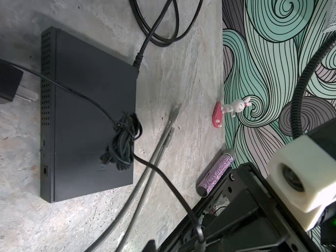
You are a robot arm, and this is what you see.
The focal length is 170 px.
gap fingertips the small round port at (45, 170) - 16.5 cm
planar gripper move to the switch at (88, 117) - left: 10.9 cm, up: 3.2 cm
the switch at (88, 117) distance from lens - 19.2 cm
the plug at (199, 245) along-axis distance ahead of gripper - 2.5 cm
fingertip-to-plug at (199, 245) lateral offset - right: 1.0 cm
